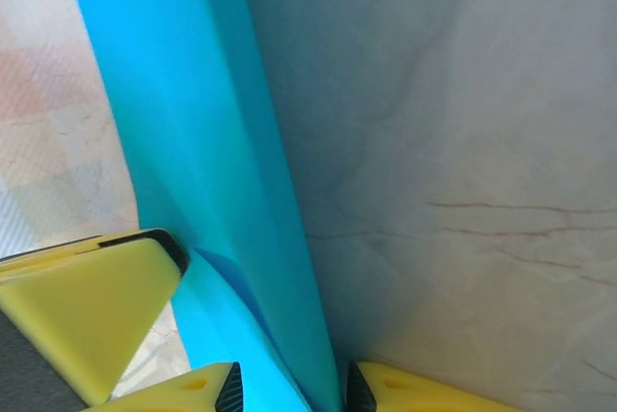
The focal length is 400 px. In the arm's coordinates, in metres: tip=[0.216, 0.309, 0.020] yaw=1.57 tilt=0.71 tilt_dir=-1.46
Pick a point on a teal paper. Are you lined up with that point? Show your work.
Teal paper: pixel (176, 52)
Where the gripper would land if it went straight down: (294, 382)
Offset right in the picture ≈ -0.034 m
Offset up in the picture ≈ 0.068 m
Picture right, in the arm's axes = (cos(yaw), sin(yaw)) = (cos(1.57), sin(1.57)) = (0.001, 1.000)
Picture up, in the arm's axes = (-sin(yaw), cos(yaw)) = (-1.000, 0.001)
Move = offset right × picture right + offset up × picture up = -0.034 × (0.001, 1.000) + 0.068 × (-1.000, 0.001) = (-0.068, -0.034) m
Goal = tip + move = (0.216, 0.309) + (-0.068, -0.034) = (0.148, 0.275) m
Length of the move = √((-0.068)² + (-0.034)²) = 0.076 m
Lined up (within 0.02 m)? 0.076 ≥ 0.02, so no
